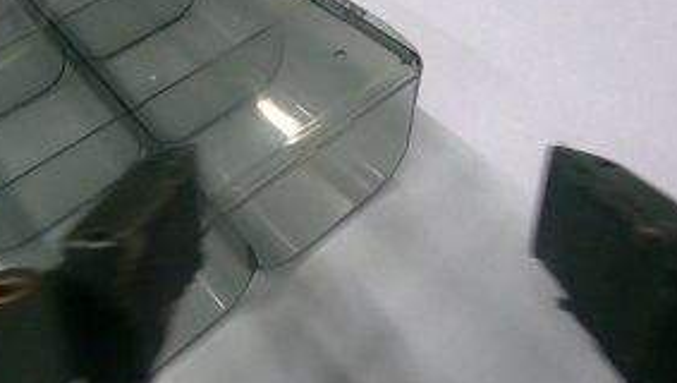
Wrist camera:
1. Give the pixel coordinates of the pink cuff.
I don't see a pink cuff.
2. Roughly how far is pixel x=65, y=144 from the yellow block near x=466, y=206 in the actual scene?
I don't see any yellow block in this image.
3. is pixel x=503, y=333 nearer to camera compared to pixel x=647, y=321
nope
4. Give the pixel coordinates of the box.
x=108, y=75
